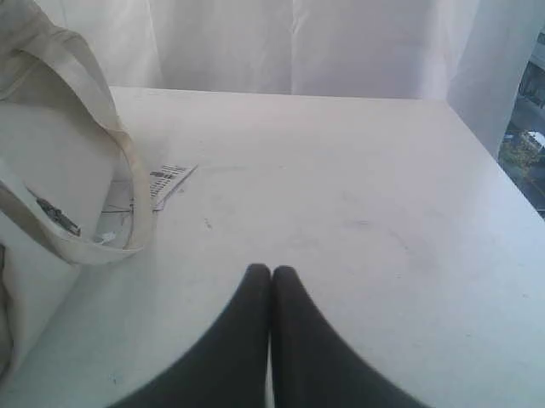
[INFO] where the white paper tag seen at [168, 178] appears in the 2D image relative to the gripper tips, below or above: above
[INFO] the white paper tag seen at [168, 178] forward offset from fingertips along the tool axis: 0.361 m
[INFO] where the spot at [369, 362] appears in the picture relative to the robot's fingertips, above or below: below
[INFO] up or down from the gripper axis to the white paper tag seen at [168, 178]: down
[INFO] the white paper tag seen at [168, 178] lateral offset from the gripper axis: 0.115 m to the left
